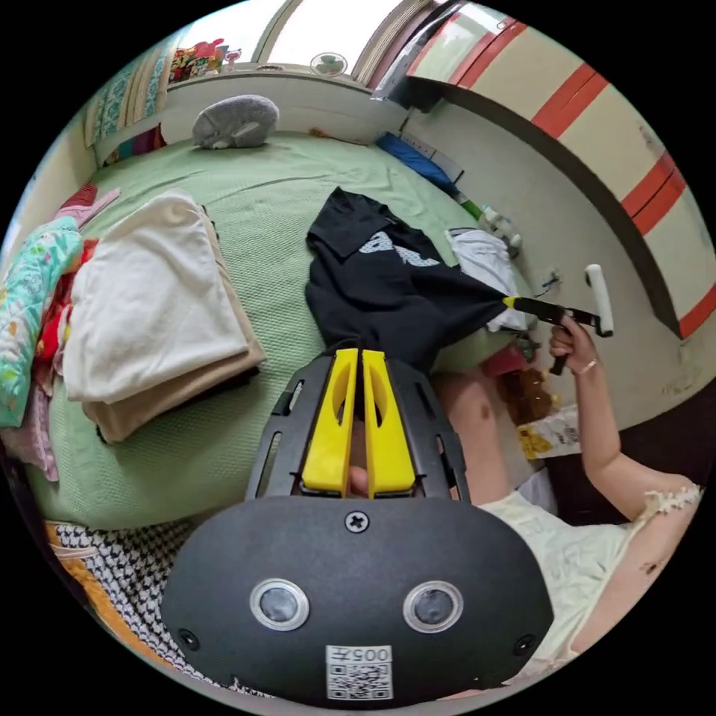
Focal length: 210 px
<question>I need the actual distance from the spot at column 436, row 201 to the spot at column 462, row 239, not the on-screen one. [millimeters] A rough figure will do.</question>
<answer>434 mm</answer>
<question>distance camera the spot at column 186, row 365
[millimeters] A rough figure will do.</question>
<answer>183 mm</answer>
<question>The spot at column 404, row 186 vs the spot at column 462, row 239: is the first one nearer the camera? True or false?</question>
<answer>False</answer>
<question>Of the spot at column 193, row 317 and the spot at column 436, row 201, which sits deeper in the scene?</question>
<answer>The spot at column 436, row 201</answer>
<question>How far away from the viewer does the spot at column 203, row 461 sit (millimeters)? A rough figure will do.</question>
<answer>212 mm</answer>
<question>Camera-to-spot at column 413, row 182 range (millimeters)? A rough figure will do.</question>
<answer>807 mm</answer>
